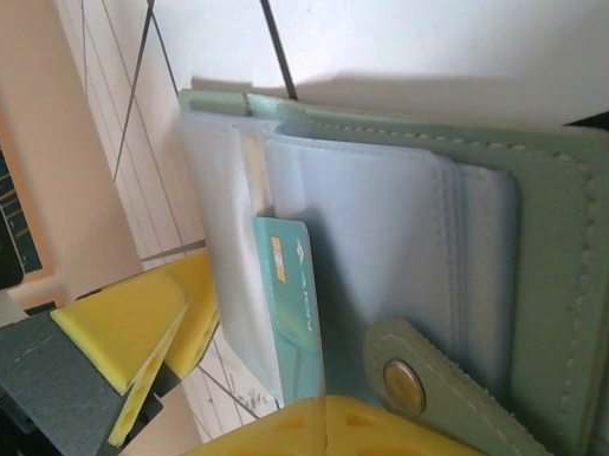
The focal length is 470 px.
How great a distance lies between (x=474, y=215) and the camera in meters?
0.063

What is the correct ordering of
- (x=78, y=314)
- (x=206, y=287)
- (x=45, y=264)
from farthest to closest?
(x=45, y=264) → (x=206, y=287) → (x=78, y=314)

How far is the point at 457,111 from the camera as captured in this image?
2.69 inches

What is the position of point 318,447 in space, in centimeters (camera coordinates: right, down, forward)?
(0.2, 3.3, 6.8)

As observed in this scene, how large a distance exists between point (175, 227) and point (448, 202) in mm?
252

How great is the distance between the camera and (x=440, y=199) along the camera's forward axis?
69 mm

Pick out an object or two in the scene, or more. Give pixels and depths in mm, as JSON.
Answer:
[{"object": "teal credit card", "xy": [293, 317], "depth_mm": 118}, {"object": "sage-green card holder", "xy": [554, 233], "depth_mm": 56}]

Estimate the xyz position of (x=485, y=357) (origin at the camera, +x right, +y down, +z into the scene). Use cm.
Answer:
(2.7, 1.9, 6.7)

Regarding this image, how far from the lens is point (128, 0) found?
0.231 meters

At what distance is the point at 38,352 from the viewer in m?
0.150

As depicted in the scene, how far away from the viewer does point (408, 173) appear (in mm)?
76

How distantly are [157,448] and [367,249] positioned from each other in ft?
2.059

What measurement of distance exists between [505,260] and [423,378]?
2.8 cm

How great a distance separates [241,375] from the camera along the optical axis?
0.830 feet

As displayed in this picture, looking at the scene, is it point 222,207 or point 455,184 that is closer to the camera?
point 455,184

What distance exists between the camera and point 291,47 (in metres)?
0.106

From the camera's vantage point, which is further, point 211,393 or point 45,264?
point 45,264

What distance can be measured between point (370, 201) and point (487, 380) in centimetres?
3.7
